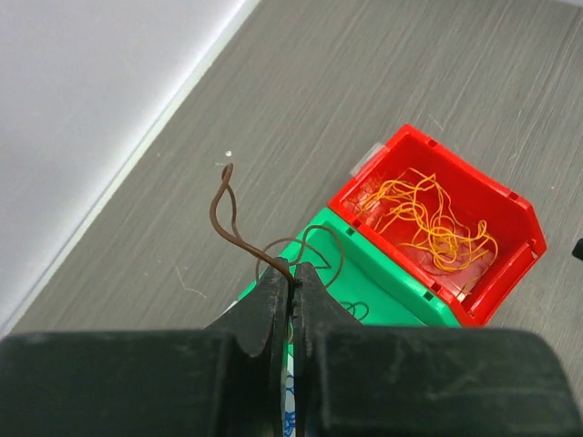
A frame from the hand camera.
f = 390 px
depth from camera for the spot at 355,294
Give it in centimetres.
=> 41.7
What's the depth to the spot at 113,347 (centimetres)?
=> 3.4
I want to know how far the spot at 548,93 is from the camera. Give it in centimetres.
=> 46.7
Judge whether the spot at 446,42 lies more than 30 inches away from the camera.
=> nope
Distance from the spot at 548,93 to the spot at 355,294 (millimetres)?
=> 338
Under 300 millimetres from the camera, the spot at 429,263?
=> nope
